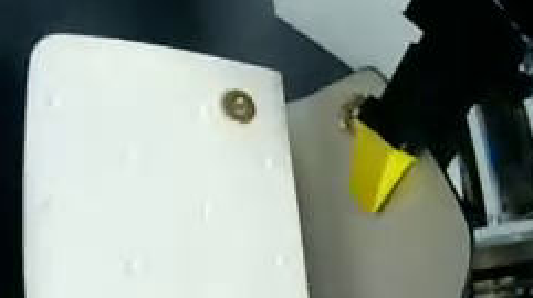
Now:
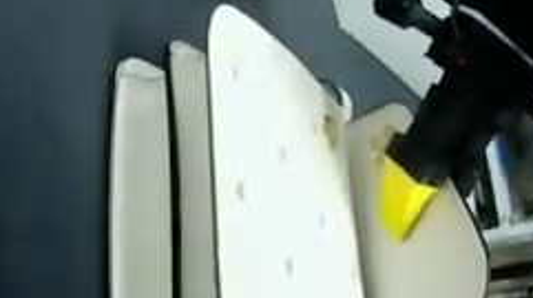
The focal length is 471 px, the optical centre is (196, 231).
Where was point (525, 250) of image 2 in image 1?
[516, 250]
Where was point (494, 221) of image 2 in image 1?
[482, 220]
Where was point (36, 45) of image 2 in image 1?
out of view
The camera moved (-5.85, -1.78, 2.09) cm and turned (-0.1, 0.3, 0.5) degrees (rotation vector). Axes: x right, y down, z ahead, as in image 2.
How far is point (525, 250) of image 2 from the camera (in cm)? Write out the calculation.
Match in image 1: (516, 250)
Lens distortion: too large to triangulate
Depth ≈ 215.0 cm
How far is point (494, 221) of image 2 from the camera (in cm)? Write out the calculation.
Match in image 1: (482, 220)
Lens distortion: too large to triangulate
Depth ≈ 214.2 cm
